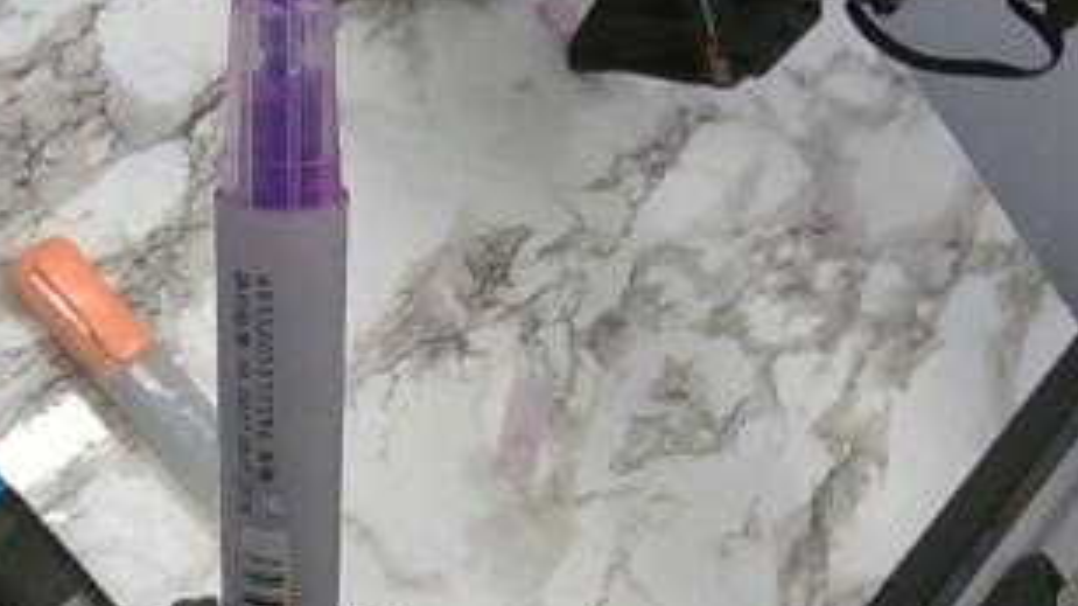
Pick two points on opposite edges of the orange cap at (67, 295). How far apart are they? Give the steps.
Real size ≈ 4.3 cm
Edges: (28, 251), (127, 360)
Size in pixels = √((127 − 28)² + (360 − 251)²) = 147 px
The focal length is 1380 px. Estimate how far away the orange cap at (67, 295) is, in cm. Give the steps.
Depth = focal length × real size / size in pixels = 1380 × 4.3 / 147 = 40.4 cm
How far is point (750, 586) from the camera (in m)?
0.54
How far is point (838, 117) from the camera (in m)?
0.66
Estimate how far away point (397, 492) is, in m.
0.47
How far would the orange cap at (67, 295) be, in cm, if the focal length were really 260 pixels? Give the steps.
Depth = focal length × real size / size in pixels = 260 × 4.3 / 147 = 7.6 cm
